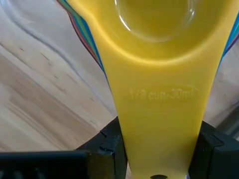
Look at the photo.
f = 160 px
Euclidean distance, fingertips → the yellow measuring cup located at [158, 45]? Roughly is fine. roughly 6 cm
